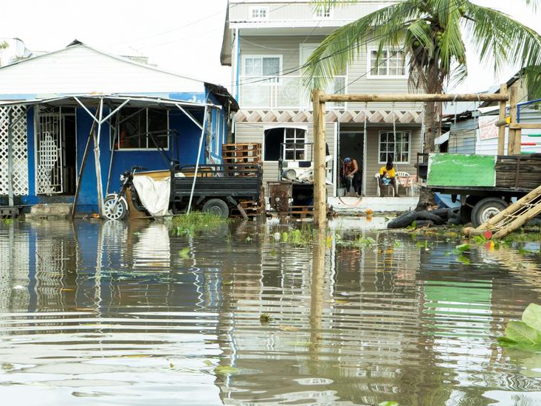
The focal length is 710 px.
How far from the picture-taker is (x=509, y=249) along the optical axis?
10.7 m

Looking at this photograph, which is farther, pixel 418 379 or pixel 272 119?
pixel 272 119

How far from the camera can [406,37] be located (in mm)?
17841

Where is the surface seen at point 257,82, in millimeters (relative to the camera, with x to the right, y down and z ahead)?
(-457, -4401, 26088)

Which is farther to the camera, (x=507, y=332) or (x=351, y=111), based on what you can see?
(x=351, y=111)

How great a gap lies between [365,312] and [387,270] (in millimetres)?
2682

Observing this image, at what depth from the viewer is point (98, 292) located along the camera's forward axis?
6485mm

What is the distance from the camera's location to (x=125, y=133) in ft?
70.7

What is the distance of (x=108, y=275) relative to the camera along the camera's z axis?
25.0 feet

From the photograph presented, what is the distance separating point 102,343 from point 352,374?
162 centimetres

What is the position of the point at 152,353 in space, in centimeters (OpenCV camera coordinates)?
(-69, 88, 417)

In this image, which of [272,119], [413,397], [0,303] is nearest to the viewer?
[413,397]

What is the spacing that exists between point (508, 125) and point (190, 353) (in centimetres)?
1190

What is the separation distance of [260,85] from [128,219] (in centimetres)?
958

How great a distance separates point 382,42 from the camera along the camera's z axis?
1811 cm

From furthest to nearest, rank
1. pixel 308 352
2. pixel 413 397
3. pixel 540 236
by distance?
pixel 540 236 > pixel 308 352 > pixel 413 397

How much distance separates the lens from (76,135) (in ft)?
70.8

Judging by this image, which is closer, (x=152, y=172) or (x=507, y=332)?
(x=507, y=332)

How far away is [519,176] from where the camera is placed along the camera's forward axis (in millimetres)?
13465

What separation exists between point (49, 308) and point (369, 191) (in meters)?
22.7

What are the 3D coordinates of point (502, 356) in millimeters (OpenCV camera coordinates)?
(1359, 902, 4171)

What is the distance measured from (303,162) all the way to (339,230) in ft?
24.2

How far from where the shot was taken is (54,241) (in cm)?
1210
